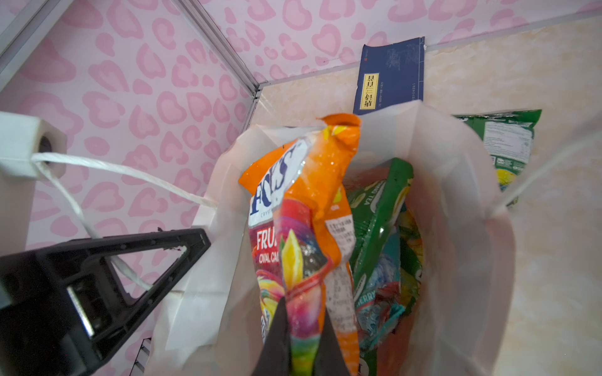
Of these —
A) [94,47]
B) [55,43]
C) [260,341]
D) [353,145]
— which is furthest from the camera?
[94,47]

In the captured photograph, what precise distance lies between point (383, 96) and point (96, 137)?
57.6cm

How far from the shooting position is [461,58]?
403mm

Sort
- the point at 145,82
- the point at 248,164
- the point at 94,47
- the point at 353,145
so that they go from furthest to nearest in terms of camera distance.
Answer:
1. the point at 145,82
2. the point at 94,47
3. the point at 248,164
4. the point at 353,145

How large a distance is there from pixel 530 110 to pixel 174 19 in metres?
0.73

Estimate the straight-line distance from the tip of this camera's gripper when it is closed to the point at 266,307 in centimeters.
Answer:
1.8

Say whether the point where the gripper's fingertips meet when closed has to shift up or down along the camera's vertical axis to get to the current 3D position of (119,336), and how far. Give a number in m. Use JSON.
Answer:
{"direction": "down", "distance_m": 0.027}

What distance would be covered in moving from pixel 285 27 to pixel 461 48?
0.38 m

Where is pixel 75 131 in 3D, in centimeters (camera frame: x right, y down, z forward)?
(-41.0, -9.8, 38.5)

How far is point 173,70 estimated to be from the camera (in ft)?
1.70

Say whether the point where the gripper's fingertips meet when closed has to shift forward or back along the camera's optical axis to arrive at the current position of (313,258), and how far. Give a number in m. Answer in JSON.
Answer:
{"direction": "back", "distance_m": 0.025}

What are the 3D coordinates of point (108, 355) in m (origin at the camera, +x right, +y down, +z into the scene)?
(-0.101, 0.083, 0.112)

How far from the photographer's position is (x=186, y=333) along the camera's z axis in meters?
0.16

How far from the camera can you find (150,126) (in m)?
0.48

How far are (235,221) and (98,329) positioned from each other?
100 mm

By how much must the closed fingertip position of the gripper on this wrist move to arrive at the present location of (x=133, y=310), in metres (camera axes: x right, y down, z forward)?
(-0.096, 0.016, 0.029)

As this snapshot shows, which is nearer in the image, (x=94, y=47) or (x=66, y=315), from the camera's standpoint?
(x=66, y=315)

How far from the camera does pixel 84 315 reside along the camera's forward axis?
0.11 metres

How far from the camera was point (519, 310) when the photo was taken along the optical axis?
0.828 ft

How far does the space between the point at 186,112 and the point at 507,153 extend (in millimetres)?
657

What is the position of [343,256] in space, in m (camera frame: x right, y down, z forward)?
(0.019, 0.027, 0.089)

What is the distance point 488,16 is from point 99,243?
63.6 centimetres

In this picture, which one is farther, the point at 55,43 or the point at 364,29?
the point at 364,29

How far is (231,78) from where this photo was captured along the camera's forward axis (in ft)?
2.17

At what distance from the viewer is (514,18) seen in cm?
38.6

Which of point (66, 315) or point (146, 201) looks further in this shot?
point (146, 201)

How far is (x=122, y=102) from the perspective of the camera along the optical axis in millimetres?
440
